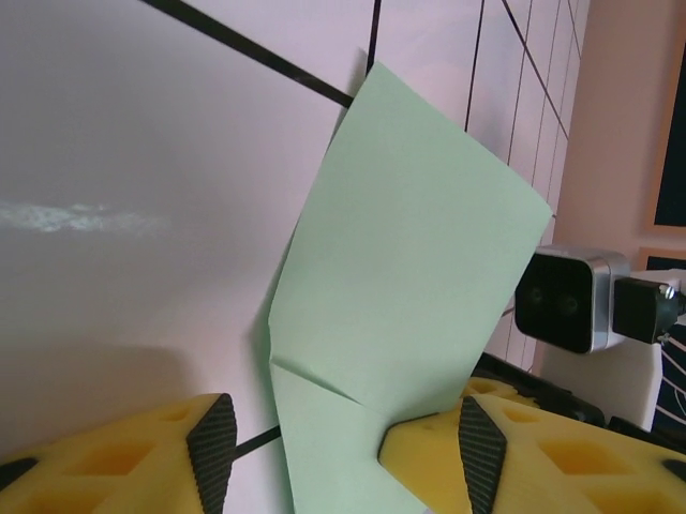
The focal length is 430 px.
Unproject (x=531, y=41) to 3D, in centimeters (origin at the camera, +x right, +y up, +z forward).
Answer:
(13.9, 16.0, 30.8)

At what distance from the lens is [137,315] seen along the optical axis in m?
0.083

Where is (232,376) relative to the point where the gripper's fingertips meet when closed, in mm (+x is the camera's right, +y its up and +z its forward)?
(-29, 5, 13)

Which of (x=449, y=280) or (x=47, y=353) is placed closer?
(x=47, y=353)

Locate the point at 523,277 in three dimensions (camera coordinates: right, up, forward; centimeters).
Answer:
(8.6, -0.9, 19.9)

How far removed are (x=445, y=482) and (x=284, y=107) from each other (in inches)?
4.94

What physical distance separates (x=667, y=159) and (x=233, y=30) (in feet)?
2.050

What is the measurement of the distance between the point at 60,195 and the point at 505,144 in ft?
0.915

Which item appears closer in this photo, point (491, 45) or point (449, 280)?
point (449, 280)

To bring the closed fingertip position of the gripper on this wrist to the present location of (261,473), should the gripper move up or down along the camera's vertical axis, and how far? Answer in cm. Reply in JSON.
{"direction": "down", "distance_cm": 2.8}

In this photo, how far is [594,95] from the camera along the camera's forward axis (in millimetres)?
567

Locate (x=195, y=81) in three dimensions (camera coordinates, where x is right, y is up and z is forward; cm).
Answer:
(-3.0, 3.6, 8.6)

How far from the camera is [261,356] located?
0.114 m

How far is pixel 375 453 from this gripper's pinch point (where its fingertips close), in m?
0.071

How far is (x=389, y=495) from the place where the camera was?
165 mm

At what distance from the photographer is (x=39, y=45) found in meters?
0.063

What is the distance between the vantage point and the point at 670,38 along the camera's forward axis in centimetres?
53.1

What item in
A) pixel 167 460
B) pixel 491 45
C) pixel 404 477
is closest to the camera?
pixel 167 460

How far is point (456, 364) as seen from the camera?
16.0cm

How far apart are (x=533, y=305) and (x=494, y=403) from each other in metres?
0.126

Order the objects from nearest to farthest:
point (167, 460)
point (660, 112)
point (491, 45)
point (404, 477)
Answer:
point (167, 460) → point (404, 477) → point (491, 45) → point (660, 112)

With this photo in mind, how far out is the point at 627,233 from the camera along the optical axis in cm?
55.2

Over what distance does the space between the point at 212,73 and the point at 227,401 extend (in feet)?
0.231

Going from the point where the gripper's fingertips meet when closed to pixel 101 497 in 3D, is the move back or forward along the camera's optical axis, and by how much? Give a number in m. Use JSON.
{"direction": "back", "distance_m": 0.036}

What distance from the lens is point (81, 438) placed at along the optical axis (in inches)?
2.80

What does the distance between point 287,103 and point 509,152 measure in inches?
9.41

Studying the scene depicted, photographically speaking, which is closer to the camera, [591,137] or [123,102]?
[123,102]
